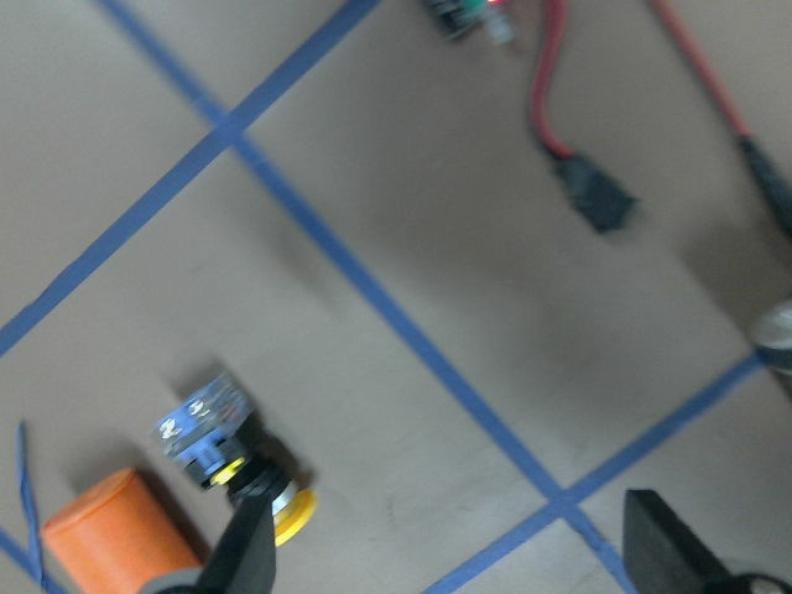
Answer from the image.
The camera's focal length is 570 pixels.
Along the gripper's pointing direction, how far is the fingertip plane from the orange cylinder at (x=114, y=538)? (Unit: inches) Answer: 3.4
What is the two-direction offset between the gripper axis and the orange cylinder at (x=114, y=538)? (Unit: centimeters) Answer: 14.0 left, 6.0 down
